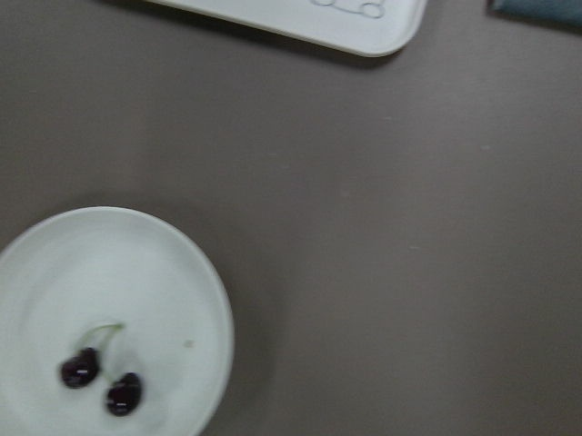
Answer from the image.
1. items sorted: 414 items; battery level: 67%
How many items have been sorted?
414 items
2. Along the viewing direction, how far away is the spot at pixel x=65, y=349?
32.9 cm.
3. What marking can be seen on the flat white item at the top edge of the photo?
It has a thin grey line drawing with rounded, looping shapes.
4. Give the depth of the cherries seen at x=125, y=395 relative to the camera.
30.5 cm.
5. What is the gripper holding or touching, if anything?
No gripper is visible in the photo, and nothing is seen being held.
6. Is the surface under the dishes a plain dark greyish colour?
Yes, it is
